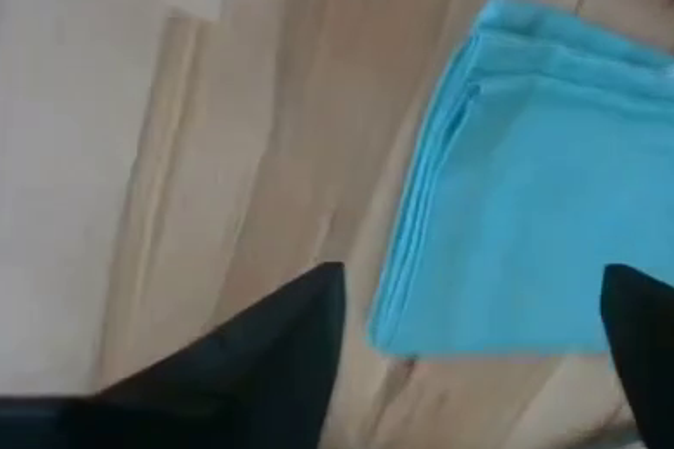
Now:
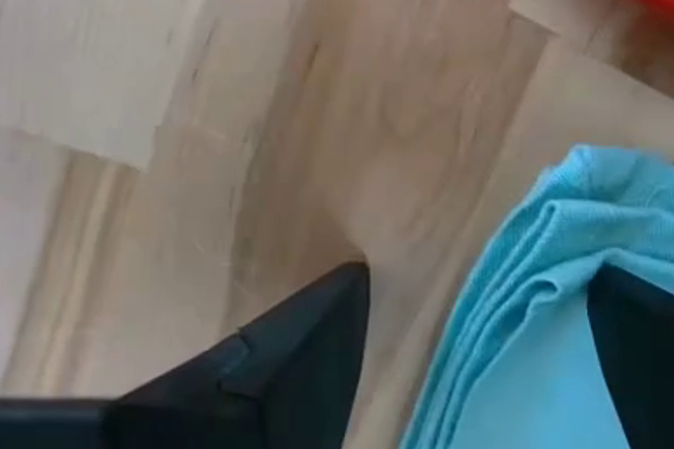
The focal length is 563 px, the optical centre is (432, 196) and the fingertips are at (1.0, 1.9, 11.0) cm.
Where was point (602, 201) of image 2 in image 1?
[513, 34]
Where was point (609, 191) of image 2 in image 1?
[518, 27]
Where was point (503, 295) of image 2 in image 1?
[460, 98]
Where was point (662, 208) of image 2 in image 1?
[560, 42]
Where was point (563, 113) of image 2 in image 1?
out of view
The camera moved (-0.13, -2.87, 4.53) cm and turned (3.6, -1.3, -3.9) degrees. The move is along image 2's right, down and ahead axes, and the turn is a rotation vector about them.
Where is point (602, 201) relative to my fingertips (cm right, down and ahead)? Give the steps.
Match in image 1: (513, 34)
Lens distortion: small
Corrected for the turn = (513, 34) rotated by (-3.6, 1.3, 3.9) degrees = (534, 77)
Shift in y = 77 - 201 = -124 px
Pixels from centre = 77 - 196 = -119 px
Depth = (focal length * move down - pixels from centre * move ahead) / shift = (563 * (-2.87) - (-119) * 4.53) / (-124) = (-1615.81 - (-539.07)) / (-124) = -1076.74 / (-124) = 8.7 cm
Right of the camera = (x - centre x) * depth / focal length = (602 - 432) * 8.7 / 563 = 2.6 cm
Down from the camera = (y - centre y) * depth / focal length = (201 - 196) * 8.7 / 563 = 0.1 cm
Offset = (right, down, depth) - fingertips = (2.6, 0.1, 8.7) - (1.0, 1.9, 11.0) = (1.6, -1.8, -2.3) cm
Between the fingers? no
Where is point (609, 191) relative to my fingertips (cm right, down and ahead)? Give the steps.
Match in image 1: (518, 27)
Lens distortion: small
Corrected for the turn = (518, 27) rotated by (-3.6, 1.3, 3.9) degrees = (540, 71)
Shift in y = 71 - 191 = -120 px
Pixels from centre = 71 - 196 = -125 px
Depth = (focal length * move down - pixels from centre * move ahead) / shift = (563 * (-2.87) - (-125) * 4.53) / (-120) = (-1615.81 - (-566.25)) / (-120) = -1049.56 / (-120) = 8.7 cm
Right of the camera = (x - centre x) * depth / focal length = (609 - 432) * 8.7 / 563 = 2.7 cm
Down from the camera = (y - centre y) * depth / focal length = (191 - 196) * 8.7 / 563 = -0.1 cm
Offset = (right, down, depth) - fingertips = (2.7, -0.1, 8.7) - (1.0, 1.9, 11.0) = (1.7, -2.0, -2.3) cm
Between the fingers? no
